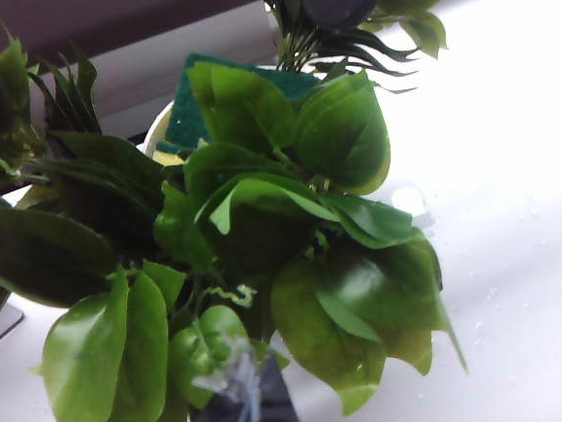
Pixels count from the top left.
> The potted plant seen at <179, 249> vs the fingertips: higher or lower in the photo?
Higher
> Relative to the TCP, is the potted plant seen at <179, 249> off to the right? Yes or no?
No
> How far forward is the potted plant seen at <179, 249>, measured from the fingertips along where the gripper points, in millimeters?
81 millimeters
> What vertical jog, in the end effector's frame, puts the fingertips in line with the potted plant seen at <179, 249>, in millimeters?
29 millimeters down
